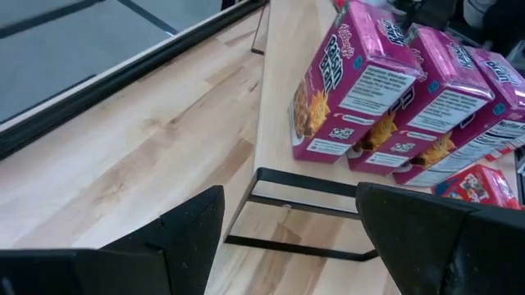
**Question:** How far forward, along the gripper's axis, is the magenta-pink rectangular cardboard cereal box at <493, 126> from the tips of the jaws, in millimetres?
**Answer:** 88

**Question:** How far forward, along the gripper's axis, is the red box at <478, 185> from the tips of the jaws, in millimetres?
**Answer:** 242

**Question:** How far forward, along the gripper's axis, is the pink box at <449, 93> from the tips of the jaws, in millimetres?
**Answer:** 84

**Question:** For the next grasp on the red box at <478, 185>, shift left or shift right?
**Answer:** right

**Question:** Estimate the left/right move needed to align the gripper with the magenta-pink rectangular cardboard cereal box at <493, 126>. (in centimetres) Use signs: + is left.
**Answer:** -15.5

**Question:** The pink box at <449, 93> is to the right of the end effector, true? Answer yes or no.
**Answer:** Yes.

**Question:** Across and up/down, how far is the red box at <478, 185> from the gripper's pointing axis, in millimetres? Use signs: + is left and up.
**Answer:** -296, -122

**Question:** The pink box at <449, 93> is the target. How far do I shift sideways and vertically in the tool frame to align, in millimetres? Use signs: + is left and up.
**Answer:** -114, 30

